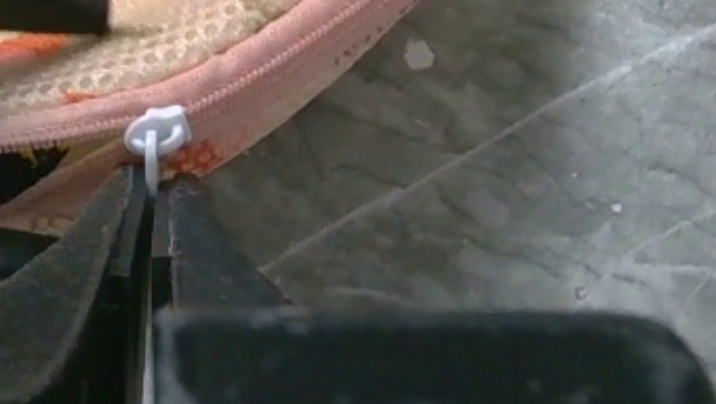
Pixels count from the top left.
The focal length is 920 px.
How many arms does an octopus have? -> Eight
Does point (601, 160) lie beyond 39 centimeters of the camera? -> No
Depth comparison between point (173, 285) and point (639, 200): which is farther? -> Point (639, 200) is farther.
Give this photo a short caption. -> Gripper at a white zipper pull
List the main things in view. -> Black gripper, pink zippered mesh item, grey marbled surface
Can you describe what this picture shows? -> A black gripper holds or reaches for the white zipper pull on a pink-edged mesh item lying on a grey marbled surface.
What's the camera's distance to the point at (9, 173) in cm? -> The point at (9, 173) sits about 14.5 centimeters away.
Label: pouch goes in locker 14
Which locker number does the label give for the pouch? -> Locker 14
